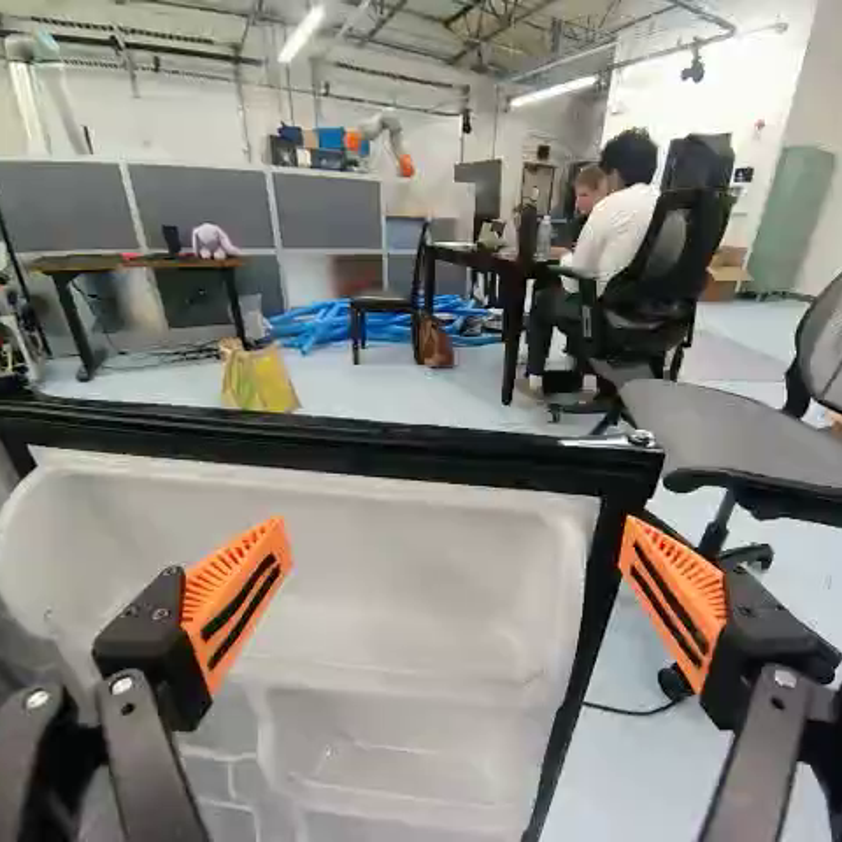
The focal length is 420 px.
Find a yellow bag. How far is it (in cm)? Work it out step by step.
Location: (256, 381)
Edges: (223, 375), (288, 375)
Size in pixels = 288 - 223 = 65 px
Real size ~ 33.3 cm
Distance from the camera = focal length * real size / size in pixels = 420 * 33.3 / 65 = 215.2 cm
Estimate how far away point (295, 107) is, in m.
6.412
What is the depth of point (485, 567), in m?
0.300
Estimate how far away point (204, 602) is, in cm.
12.5
